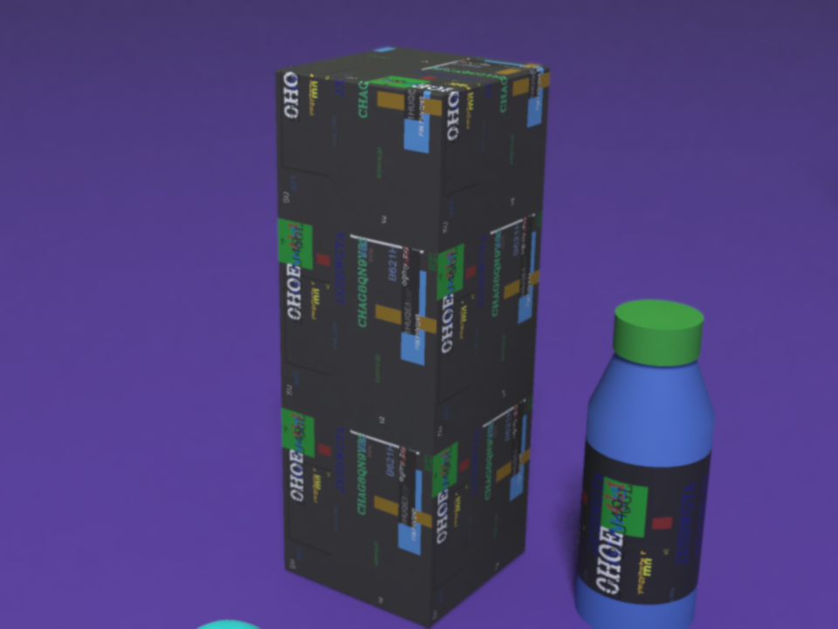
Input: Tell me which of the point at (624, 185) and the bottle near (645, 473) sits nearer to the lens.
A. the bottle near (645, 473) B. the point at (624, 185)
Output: A.
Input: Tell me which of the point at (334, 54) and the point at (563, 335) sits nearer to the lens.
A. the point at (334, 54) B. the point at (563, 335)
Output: B.
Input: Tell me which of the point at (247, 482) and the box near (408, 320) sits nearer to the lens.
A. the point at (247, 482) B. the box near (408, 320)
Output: B.
